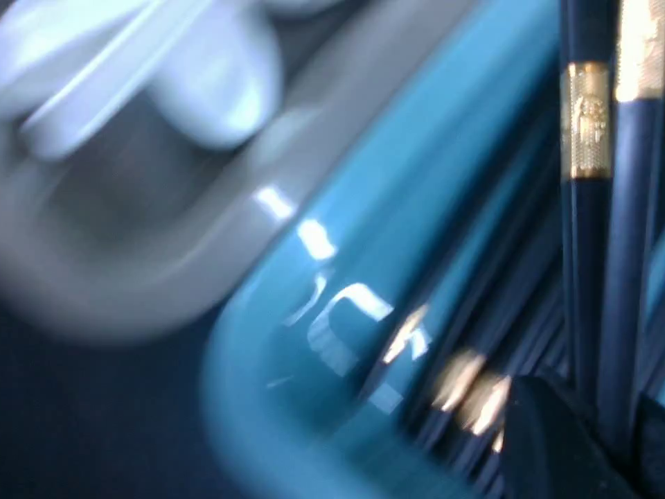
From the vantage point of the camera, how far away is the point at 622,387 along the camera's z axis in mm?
92

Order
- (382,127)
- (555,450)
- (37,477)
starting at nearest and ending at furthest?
1. (555,450)
2. (382,127)
3. (37,477)

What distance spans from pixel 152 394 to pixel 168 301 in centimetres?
3.6

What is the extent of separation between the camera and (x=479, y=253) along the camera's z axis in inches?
9.28

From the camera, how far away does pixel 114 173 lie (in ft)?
0.765

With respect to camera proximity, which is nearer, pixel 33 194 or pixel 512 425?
pixel 512 425

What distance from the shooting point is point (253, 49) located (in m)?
0.225

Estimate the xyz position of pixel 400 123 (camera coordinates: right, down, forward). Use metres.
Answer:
(0.017, -0.032, 0.161)

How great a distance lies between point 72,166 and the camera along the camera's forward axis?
23.1 cm

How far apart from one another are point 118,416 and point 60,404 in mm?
21

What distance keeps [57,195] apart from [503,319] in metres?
0.170

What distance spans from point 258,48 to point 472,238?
105 millimetres

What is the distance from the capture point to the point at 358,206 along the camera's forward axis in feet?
0.527

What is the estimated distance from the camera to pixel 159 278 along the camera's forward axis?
0.234 m

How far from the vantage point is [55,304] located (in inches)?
9.12

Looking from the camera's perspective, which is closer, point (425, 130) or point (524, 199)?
point (425, 130)

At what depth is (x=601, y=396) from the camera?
0.096m

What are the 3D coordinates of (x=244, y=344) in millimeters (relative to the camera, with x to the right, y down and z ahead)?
(-22, 24, 158)

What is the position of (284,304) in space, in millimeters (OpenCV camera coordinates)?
(-12, 14, 162)

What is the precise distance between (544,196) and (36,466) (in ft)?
0.700

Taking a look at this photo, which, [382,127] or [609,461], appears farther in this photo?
[382,127]

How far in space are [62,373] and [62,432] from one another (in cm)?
2.2

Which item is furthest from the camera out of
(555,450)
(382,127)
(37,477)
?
(37,477)
